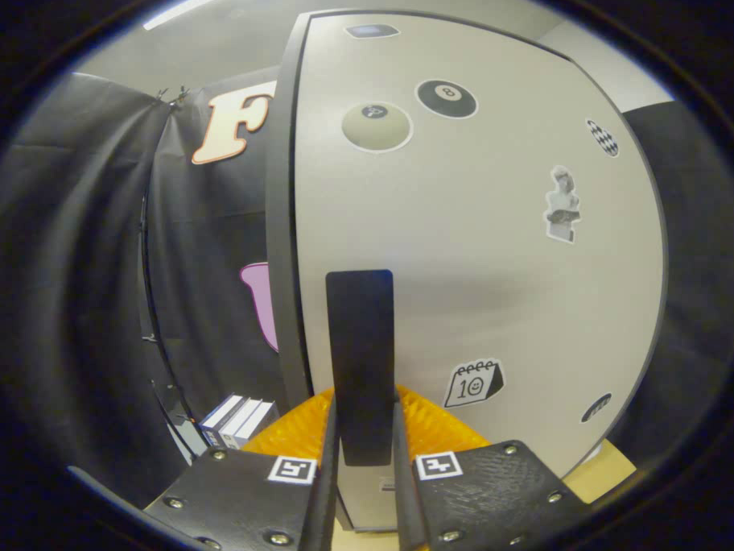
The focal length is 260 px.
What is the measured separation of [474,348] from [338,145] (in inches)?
6.66

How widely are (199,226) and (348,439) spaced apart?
2.339 ft

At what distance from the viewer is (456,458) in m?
0.058

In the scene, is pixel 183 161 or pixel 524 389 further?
pixel 183 161

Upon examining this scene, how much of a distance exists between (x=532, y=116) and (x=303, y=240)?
8.24 inches

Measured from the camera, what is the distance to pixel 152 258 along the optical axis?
1.941ft

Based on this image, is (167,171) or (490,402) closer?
(490,402)

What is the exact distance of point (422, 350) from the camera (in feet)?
0.499

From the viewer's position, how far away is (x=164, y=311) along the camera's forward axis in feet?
1.977

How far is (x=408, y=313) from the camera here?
15.0 cm

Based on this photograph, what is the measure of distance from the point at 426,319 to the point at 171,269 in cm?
74.7

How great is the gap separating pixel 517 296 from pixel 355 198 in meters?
0.124

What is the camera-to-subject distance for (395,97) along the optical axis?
14.2 cm

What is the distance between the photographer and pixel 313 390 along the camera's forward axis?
15.1 cm

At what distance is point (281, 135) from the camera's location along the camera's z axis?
14.1cm

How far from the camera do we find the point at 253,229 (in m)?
0.617

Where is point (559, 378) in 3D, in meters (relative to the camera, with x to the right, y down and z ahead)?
(0.160, 0.095, 0.159)

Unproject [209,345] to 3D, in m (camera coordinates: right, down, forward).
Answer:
(-0.444, 0.221, 0.625)

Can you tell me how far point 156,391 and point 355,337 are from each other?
3.011ft

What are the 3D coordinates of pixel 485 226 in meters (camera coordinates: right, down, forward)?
(0.073, -0.035, 0.149)

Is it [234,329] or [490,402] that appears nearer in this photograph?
[490,402]
